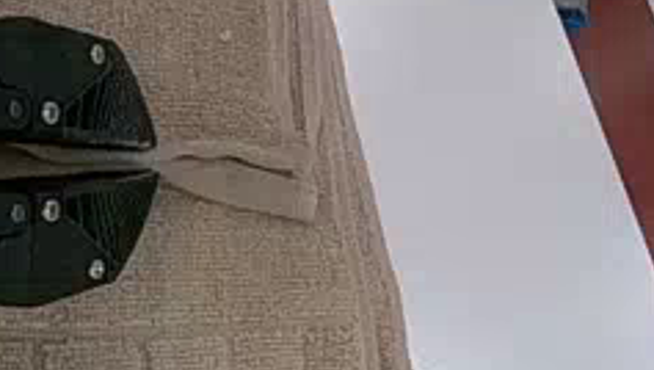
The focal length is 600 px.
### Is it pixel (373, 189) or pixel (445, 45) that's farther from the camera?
Pixel (445, 45).

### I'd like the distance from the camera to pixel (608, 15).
238.7 cm.

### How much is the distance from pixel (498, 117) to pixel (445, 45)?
5.3 cm.

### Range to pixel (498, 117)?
35.1 cm.

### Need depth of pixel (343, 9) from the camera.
31.2 cm.

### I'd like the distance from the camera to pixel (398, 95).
31.4 cm.

